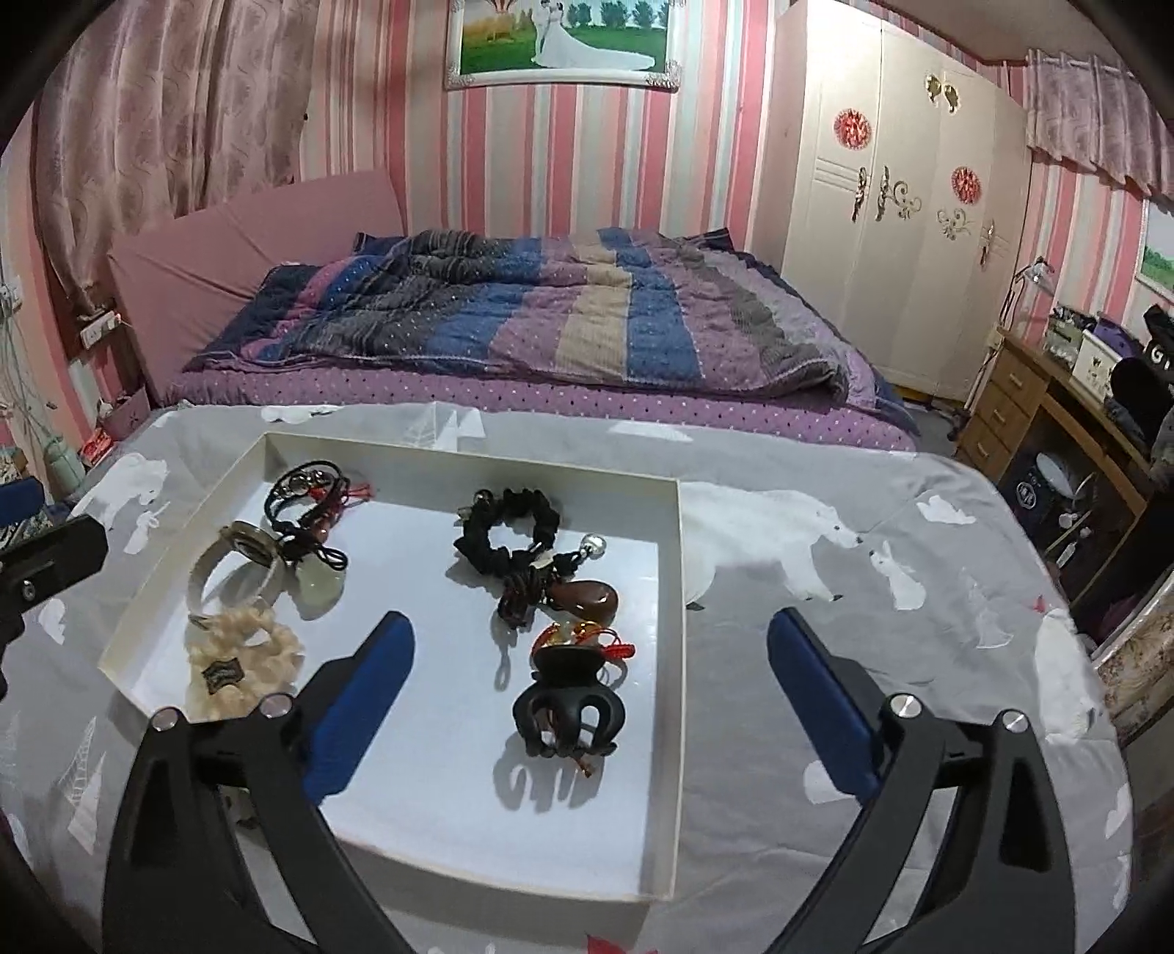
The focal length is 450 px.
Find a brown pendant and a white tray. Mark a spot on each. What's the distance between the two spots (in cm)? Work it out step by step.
Brown pendant: pixel (593, 601), depth ≈ 24.2 cm
White tray: pixel (446, 793), depth ≈ 16.4 cm
Difference across the image ≈ 10.3 cm
Depth difference = 24.2 − 16.4 = 7.8 cm
Straight-line distance = √(difference across the image² + depth difference²) = √(10.3² + 7.8²) = 12.9 cm
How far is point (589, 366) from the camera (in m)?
0.991
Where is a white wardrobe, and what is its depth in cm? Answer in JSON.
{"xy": [894, 160], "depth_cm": 142.2}
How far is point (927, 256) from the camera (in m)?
1.698
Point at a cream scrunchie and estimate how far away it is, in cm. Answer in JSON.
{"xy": [271, 664], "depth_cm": 18.0}
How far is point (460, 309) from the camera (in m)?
1.238
